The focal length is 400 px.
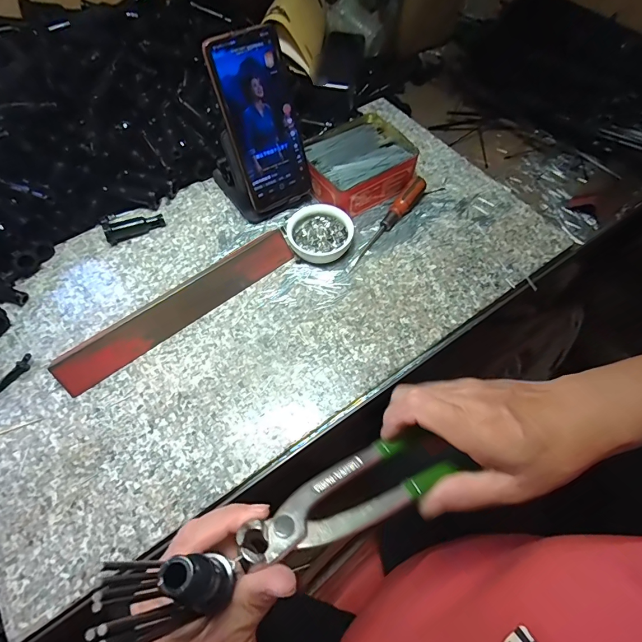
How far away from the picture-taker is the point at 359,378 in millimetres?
381

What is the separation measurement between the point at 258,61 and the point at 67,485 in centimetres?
43.0

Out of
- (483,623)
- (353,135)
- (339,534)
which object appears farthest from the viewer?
(353,135)

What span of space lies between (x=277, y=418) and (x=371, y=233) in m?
0.24

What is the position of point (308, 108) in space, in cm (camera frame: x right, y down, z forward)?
(-1.7, -29.4, 54.6)

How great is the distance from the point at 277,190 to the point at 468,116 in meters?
0.37

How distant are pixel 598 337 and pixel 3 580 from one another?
1.43m

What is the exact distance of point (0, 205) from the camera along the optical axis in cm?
44.0

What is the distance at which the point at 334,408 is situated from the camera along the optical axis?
0.37 m

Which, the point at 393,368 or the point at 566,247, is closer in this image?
the point at 393,368

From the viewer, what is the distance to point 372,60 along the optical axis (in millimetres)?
675

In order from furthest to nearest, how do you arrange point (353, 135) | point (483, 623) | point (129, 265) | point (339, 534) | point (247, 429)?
1. point (353, 135)
2. point (129, 265)
3. point (247, 429)
4. point (483, 623)
5. point (339, 534)

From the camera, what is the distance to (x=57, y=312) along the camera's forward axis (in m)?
0.42

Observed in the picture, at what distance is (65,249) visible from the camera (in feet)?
1.53

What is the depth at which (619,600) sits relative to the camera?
0.20 m

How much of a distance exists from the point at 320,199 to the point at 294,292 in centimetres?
13.3

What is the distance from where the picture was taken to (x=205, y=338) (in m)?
0.40

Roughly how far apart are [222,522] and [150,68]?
0.54 metres

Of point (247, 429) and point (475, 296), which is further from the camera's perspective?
point (475, 296)

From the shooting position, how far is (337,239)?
1.484 feet

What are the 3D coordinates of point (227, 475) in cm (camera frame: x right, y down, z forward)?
(-8.0, 13.3, 33.9)

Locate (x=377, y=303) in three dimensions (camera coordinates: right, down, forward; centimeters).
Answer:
(6.1, -1.9, 42.5)

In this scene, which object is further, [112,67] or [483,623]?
[112,67]
